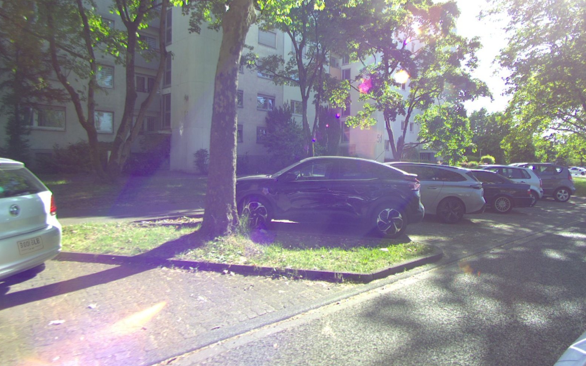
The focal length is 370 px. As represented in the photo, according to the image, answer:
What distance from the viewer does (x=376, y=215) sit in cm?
730

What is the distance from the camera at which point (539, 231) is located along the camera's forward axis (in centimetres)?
873

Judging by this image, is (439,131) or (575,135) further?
(575,135)

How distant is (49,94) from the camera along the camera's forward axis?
17.0m

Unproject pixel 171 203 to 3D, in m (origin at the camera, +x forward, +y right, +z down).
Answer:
(9.91, -3.28, 0.53)

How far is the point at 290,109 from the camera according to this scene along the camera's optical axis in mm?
31759

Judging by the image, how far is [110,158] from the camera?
1385 cm

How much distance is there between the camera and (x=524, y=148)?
5154 cm

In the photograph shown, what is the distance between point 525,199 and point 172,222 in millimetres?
10486

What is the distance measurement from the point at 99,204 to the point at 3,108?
11.8 m

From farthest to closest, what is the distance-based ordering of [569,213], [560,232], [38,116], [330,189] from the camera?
[38,116]
[569,213]
[560,232]
[330,189]

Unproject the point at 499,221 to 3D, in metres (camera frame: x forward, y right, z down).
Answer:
(9.75, 5.34, 0.94)

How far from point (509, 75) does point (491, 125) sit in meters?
58.4

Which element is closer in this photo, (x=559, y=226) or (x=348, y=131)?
(x=559, y=226)

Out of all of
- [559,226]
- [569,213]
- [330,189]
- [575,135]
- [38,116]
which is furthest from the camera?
[575,135]

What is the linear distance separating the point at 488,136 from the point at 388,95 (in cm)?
5886

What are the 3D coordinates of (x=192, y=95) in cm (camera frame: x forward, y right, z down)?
(2254, -625, -522)

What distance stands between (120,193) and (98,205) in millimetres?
2179

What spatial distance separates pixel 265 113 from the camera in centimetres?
3203

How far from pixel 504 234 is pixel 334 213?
3864mm

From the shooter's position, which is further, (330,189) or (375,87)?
(375,87)

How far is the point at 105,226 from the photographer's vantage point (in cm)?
684

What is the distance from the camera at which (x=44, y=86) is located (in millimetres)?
16168
